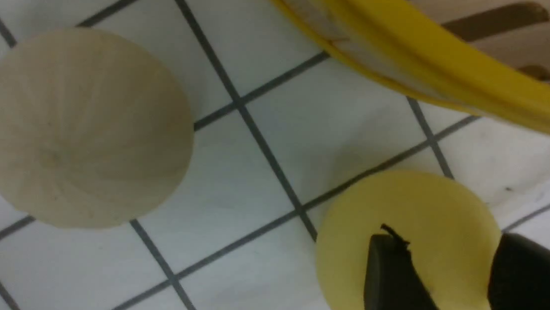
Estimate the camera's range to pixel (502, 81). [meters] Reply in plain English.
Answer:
In camera coordinates, pixel (502, 81) has a depth of 0.071 metres.
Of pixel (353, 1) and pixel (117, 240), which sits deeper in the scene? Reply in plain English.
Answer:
Between pixel (353, 1) and pixel (117, 240), the greater distance from the camera belongs to pixel (117, 240).
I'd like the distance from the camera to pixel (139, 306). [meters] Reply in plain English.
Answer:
Measured from the camera, pixel (139, 306) is 0.152 metres away.
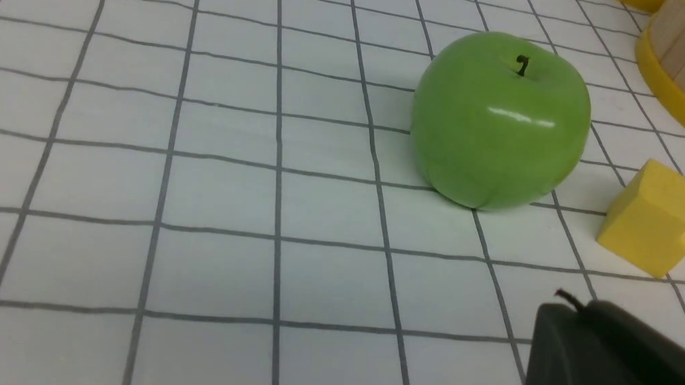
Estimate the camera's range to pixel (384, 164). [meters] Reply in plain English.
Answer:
In camera coordinates, pixel (384, 164) has a depth of 0.289 metres.
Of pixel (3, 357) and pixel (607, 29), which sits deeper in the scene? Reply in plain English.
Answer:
Between pixel (3, 357) and pixel (607, 29), the greater distance from the camera belongs to pixel (607, 29).
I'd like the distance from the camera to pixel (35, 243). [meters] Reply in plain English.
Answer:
Measured from the camera, pixel (35, 243) is 0.211 metres away.
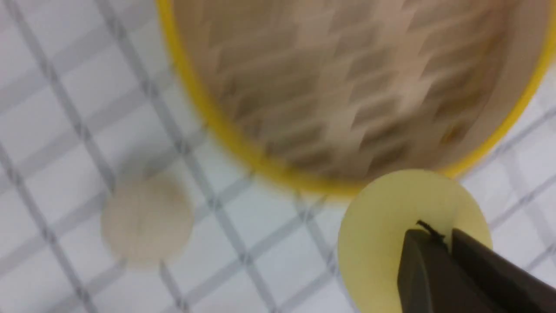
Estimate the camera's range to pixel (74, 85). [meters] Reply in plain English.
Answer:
In camera coordinates, pixel (74, 85) has a depth of 0.244 metres.
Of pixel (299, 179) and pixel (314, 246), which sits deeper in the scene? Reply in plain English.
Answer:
Between pixel (299, 179) and pixel (314, 246), the greater distance from the camera belongs to pixel (314, 246).
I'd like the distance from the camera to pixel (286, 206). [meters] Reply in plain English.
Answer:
Measured from the camera, pixel (286, 206) is 0.266 metres away.
